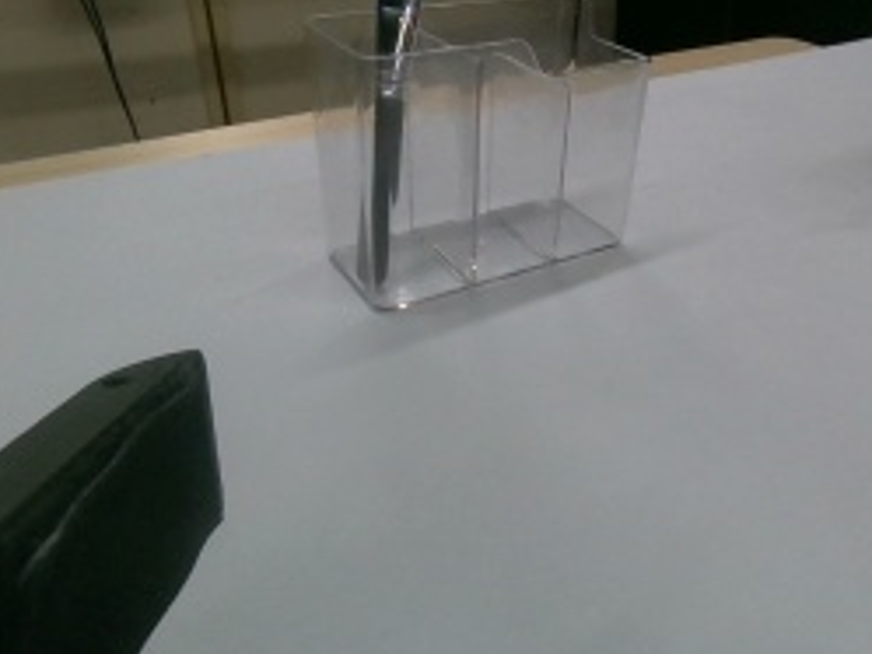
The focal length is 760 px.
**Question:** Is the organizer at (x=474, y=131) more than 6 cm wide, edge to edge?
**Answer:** yep

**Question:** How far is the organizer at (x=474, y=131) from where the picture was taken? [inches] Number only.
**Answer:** 10.9

